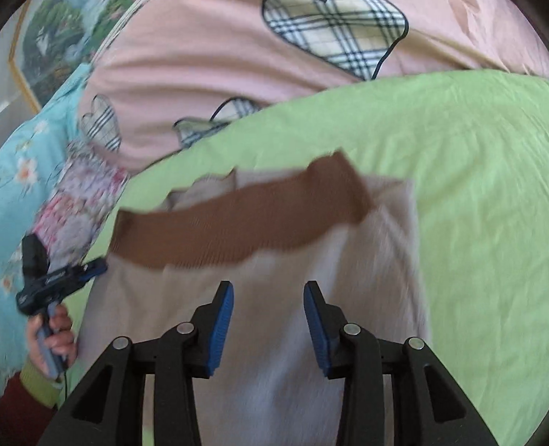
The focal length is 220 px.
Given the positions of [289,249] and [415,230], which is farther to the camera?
[289,249]

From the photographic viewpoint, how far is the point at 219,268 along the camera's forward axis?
0.200 metres

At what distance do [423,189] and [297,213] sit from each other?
124 millimetres

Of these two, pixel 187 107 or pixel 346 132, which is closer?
pixel 346 132

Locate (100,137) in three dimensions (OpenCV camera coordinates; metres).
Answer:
(-0.496, -0.252, 0.459)

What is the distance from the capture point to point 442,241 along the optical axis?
0.139 meters

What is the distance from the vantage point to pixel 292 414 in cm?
10.1

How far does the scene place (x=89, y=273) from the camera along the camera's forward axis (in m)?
0.257

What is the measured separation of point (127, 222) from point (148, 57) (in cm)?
31.7

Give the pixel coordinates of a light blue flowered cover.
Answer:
(17, 165)

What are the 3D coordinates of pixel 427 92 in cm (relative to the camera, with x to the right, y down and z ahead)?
(21.8, -18.7, 21.8)

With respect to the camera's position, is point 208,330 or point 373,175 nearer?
point 208,330

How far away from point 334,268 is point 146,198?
0.414 m

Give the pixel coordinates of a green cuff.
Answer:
(38, 382)

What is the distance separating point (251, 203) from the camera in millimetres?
233

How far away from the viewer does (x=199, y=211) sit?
26.5cm

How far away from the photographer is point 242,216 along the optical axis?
22.8 centimetres

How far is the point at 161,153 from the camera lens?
472mm

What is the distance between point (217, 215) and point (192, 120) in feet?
0.881
